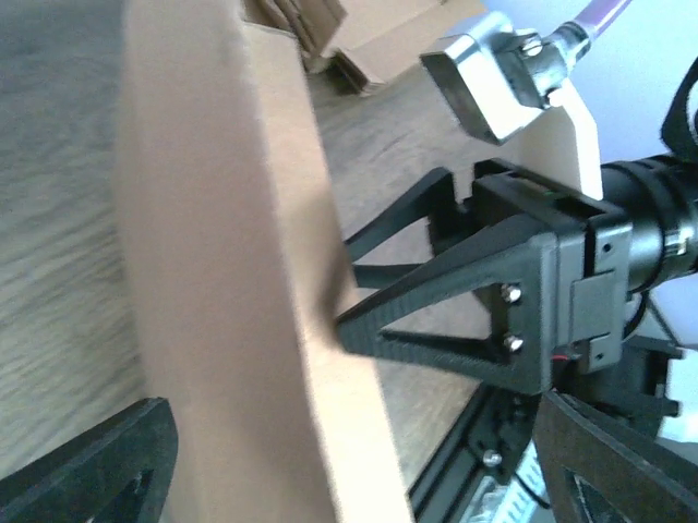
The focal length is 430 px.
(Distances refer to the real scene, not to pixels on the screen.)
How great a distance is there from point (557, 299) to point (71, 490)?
0.139m

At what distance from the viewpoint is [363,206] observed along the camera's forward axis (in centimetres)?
41.9

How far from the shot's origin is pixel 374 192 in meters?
0.429

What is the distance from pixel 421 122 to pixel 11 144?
1.235 feet

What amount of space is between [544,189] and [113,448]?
163 millimetres

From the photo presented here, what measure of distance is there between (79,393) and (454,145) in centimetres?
43.9

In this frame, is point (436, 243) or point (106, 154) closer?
point (436, 243)

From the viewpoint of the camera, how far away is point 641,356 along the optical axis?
13.55 inches

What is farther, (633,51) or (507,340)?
(633,51)

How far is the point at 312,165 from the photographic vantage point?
17.5 centimetres

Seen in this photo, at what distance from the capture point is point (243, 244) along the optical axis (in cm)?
16.4

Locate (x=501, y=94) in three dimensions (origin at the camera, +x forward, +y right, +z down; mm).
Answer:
(147, 51, -59)

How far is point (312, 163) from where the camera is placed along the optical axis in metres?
0.175

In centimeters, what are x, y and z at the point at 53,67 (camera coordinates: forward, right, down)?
(30.7, -21.8, -14.4)

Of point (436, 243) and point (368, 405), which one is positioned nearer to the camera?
point (368, 405)

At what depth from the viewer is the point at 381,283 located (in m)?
0.221

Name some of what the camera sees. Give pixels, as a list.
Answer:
- box wall (219, 274)

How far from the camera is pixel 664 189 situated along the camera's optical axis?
168mm
